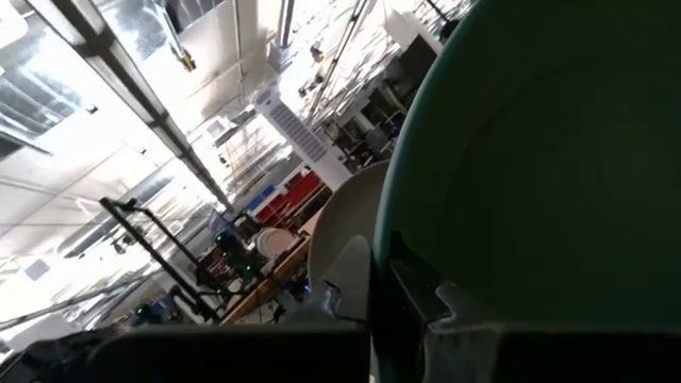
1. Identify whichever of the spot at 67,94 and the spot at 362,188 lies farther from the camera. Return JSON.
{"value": "spot at 67,94"}
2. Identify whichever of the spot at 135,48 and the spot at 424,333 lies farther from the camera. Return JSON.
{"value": "spot at 135,48"}
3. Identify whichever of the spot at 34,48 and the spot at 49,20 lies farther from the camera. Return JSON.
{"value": "spot at 34,48"}
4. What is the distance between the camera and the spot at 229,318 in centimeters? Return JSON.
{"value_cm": 207}
